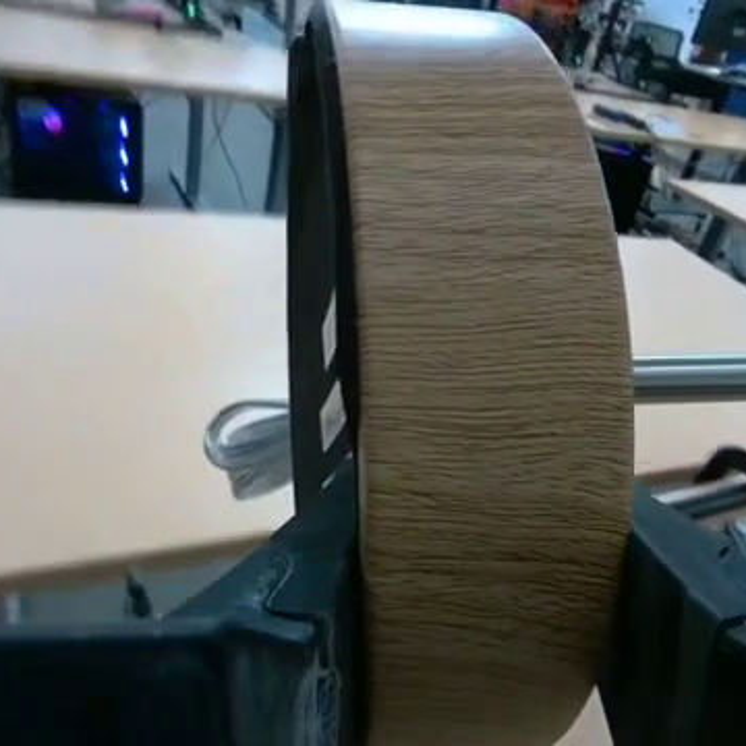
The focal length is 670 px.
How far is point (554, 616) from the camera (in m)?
0.08
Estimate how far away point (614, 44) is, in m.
4.33
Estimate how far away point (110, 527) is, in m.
0.59
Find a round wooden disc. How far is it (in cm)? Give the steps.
Location: (494, 434)
Endpoints: (359, 380), (629, 356)
Size in the image = √((629 − 359)² + (380 − 356)²) = 271 px
Actual size ≈ 3.4 cm
Depth = focal length × actual size ÷ size in the image = 670 × 3.4 ÷ 271 = 8.4 cm
